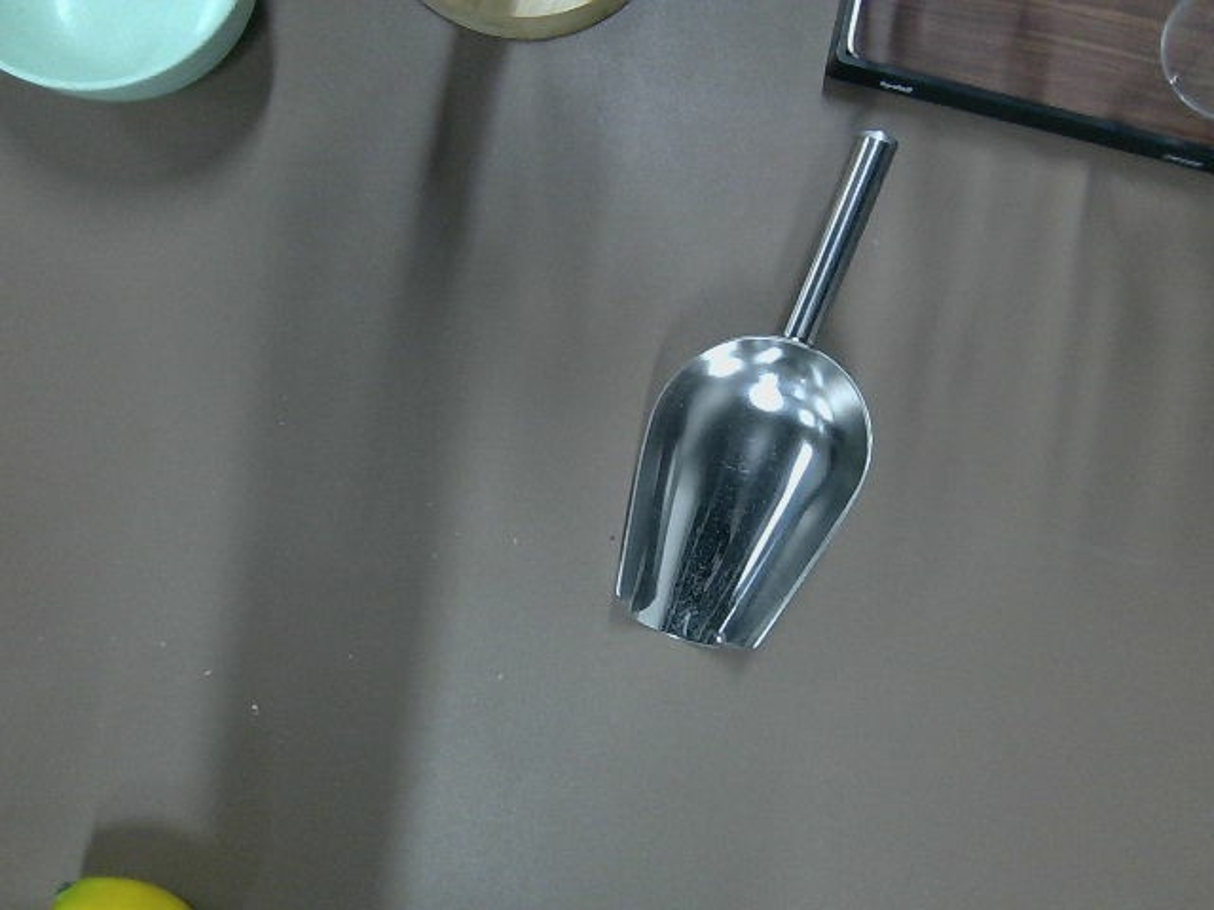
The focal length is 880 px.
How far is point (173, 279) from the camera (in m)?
0.404
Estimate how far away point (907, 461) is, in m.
0.424
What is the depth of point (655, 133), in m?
0.417
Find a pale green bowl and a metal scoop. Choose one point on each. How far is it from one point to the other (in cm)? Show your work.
Pale green bowl: at (86, 48), depth ≈ 38.9 cm
Metal scoop: at (752, 465), depth ≈ 39.2 cm
Difference in the image plane ≈ 35.1 cm
Depth difference = 39.2 − 38.9 = 0.3 cm
Distance = √(difference in the image plane² + depth difference²) = √(35.1² + 0.3²) = 35.1 cm
